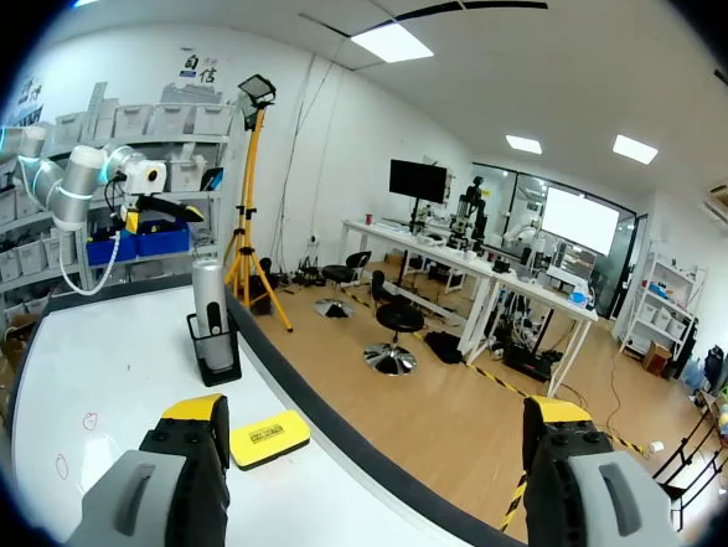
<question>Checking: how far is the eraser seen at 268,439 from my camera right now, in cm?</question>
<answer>It's about 25.8 cm away.</answer>
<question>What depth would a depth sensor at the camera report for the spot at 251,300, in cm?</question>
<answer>Approximately 198.3 cm.</answer>
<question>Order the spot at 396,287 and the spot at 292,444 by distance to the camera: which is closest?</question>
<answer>Pretty sure it's the spot at 292,444.</answer>
